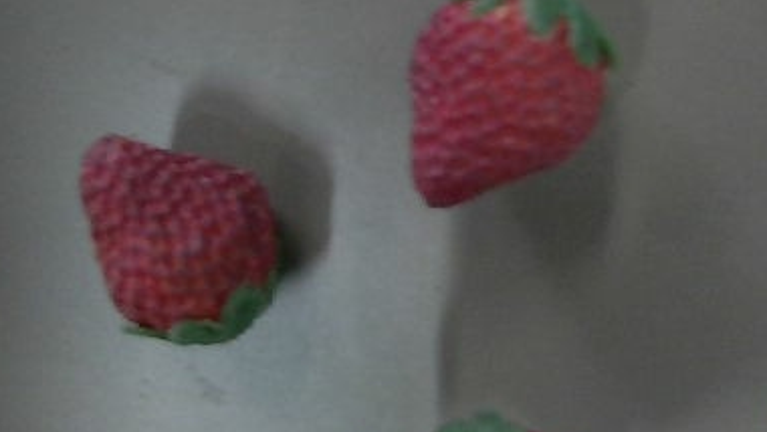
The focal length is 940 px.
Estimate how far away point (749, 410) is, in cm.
17.0
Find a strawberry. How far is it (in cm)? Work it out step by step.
Location: (184, 229)
Edges: (92, 225), (276, 271)
Apparent size = sqrt((276 - 92)^2 + (271 - 225)^2) = 190 px
Actual size: about 3.1 cm
Distance = focal length * actual size / apparent size = 940 * 3.1 / 190 = 15.3 cm
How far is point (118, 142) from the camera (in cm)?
15.3
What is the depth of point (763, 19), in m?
0.159
